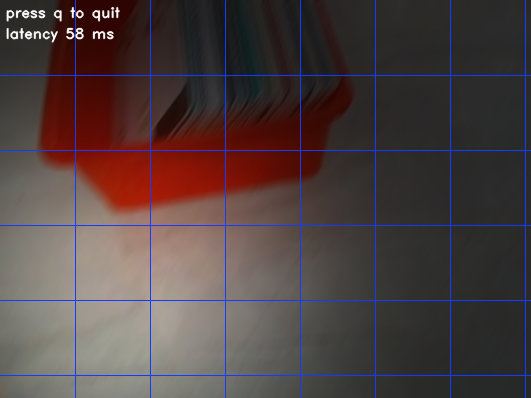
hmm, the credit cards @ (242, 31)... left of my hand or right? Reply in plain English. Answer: The credit cards @ (242, 31) are positioned to the gripper's left.
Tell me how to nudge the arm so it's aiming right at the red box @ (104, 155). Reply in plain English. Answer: Relative to where the gripper currently aims, the red box @ (104, 155) lies 2.0 inches to the left and 0.1 inches up.
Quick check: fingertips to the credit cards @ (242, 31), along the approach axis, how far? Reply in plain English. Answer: The forward offset of the credit cards @ (242, 31) from the gripper's fingertips along the tool axis is 5.1 inches.
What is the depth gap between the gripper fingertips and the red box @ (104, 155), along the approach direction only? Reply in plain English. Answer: Looking down the gripper's axis, the fingertips are behind the red box @ (104, 155) by 3.4 inches.
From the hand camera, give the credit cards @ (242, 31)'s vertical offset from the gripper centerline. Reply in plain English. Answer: On the wrist cam picture, the credit cards @ (242, 31) are away from where the fingers aim, vertically, by 1.2 inches up.
